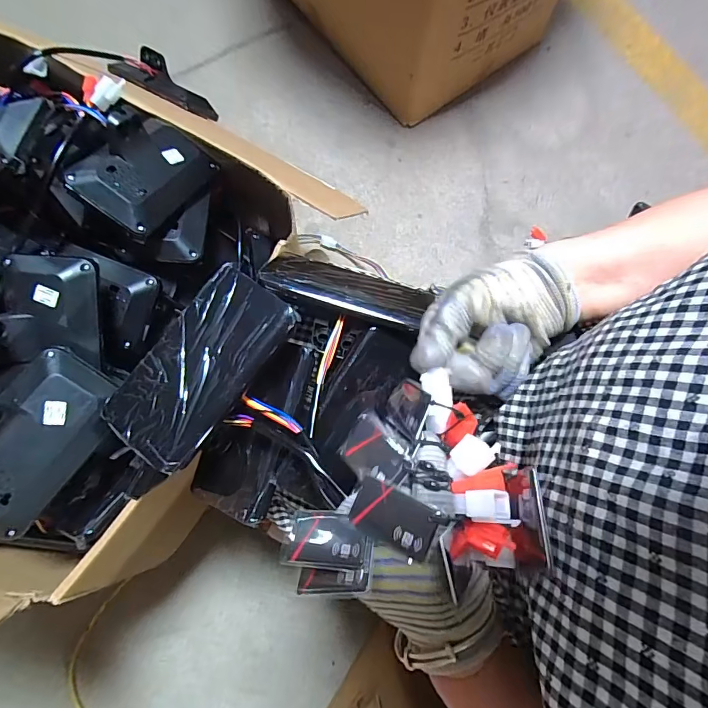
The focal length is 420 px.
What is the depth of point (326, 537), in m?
0.26
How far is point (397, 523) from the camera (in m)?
0.24
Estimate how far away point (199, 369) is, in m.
0.33
